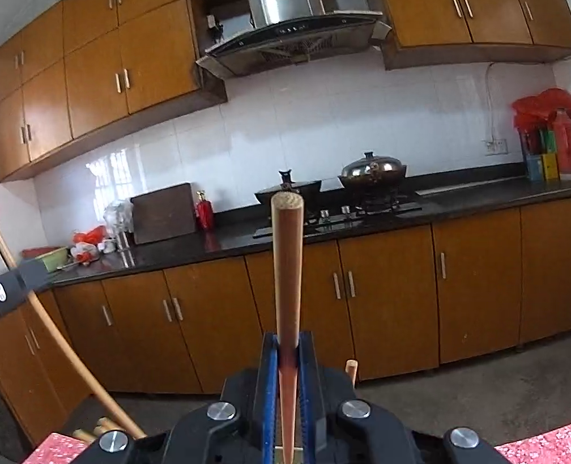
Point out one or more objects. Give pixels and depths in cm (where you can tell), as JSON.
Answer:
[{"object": "long curved wooden handle", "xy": [61, 341]}, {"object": "lidded pot", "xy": [371, 170], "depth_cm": 146.6}, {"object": "kitchen counter", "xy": [459, 198]}]

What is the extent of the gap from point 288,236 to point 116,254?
2060 mm

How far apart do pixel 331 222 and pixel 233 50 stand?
0.878 metres

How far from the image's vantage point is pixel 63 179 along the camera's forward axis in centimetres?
211.8

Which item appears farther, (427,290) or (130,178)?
(130,178)

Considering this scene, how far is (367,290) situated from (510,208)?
69.8 centimetres

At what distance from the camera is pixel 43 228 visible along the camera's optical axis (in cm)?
221.2

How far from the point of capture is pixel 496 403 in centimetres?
110.8

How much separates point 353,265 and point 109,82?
1.521 meters

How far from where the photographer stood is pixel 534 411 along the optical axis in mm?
975

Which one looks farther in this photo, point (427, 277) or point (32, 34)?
point (32, 34)

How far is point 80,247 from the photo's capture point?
6.437 ft

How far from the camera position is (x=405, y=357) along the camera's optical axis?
4.658ft

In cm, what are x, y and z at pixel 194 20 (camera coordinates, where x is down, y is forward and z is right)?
(-105.1, 146.1, -45.0)

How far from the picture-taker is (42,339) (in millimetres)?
1444

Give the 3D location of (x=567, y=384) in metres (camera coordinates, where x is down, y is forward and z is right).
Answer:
(0.629, 1.020, 1.209)

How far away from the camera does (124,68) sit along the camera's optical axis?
1.526m
